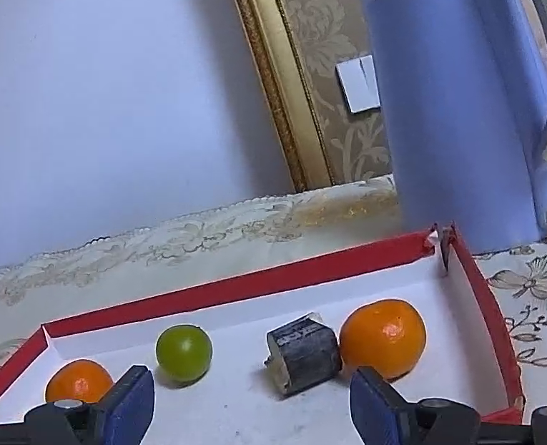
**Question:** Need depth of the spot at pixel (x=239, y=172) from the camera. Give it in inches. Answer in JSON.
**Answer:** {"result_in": 40.6}

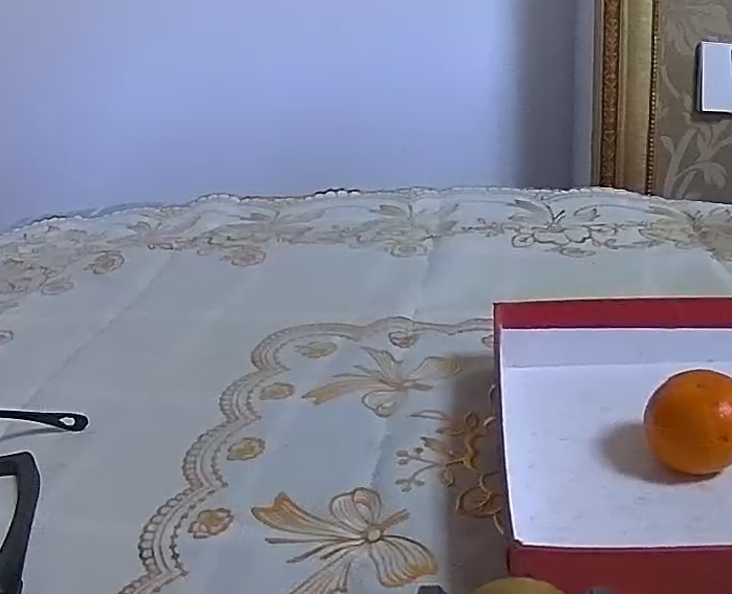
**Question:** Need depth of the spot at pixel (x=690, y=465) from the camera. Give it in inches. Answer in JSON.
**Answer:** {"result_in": 10.7}

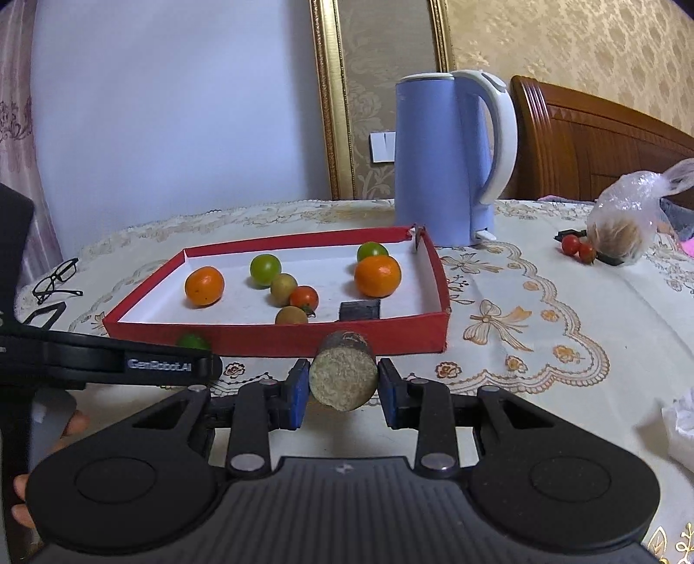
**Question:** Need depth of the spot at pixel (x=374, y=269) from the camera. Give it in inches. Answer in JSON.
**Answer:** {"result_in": 11.6}

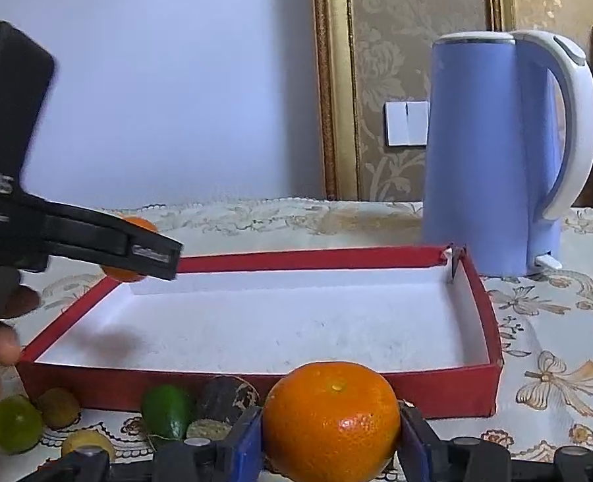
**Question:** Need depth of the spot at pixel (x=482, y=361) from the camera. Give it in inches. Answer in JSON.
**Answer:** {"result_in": 11.2}

